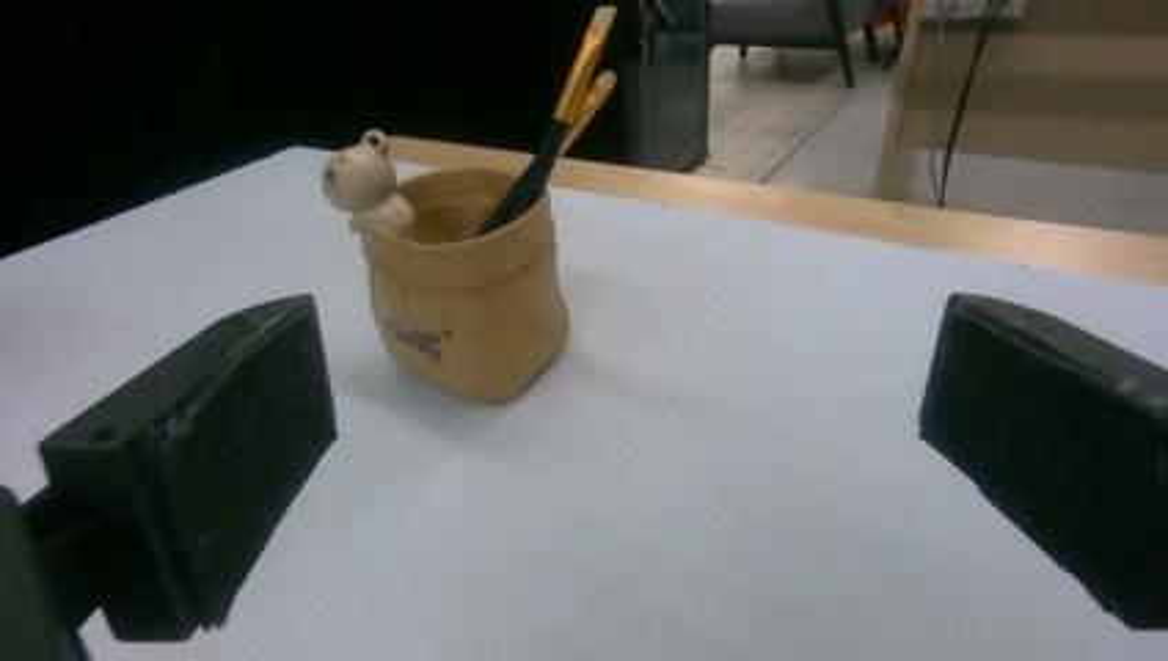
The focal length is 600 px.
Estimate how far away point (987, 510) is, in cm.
18.9
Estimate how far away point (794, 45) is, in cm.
307.3
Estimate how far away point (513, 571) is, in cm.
18.9
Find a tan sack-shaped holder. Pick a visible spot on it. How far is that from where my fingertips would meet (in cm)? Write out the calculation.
Where the fingertips would meet: pixel (630, 365), depth ≈ 11.2 cm
Tan sack-shaped holder: pixel (464, 287), depth ≈ 21.8 cm
Ahead = object depth - fingertip depth = 21.8 - 11.2 = 10.6 cm
Right of the fingertips ≈ -5.2 cm
Down from the fingertips ≈ -2.2 cm
Total distance = √(ahead² + right² + down²) = √(10.6² + (-5.2)² + (-2.2)²) = 12.0 cm
